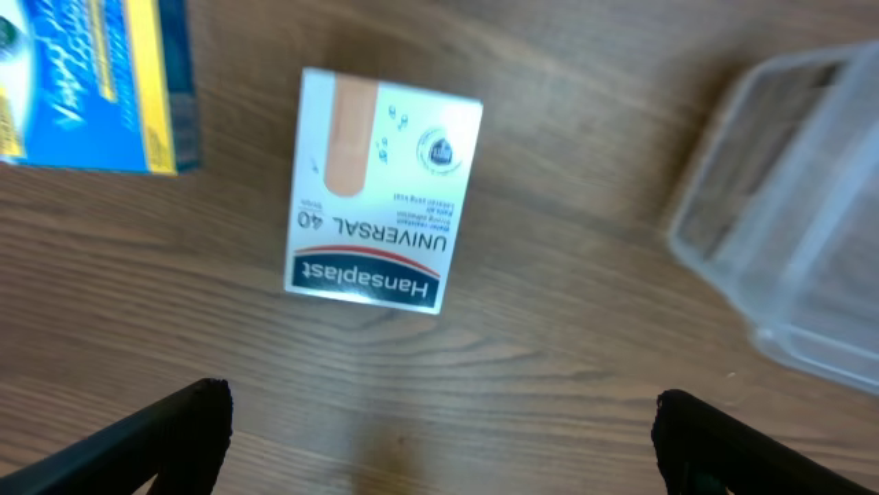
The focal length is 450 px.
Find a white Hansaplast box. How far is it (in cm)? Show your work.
Location: (386, 136)
Endpoints: (358, 301), (394, 84)
Size in pixels = √((394 - 358)² + (301 - 84)²) = 220 px
Physical size ≈ 10.6 cm
Depth = focal length · physical size / size in pixels = 450 · 10.6 / 220 = 21.7 cm
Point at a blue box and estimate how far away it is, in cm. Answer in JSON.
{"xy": [99, 112], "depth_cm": 20.2}
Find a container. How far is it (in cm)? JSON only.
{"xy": [773, 233], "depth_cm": 16.5}
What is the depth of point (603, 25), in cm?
21.8
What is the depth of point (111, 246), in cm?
25.1
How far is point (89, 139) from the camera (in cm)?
20.6
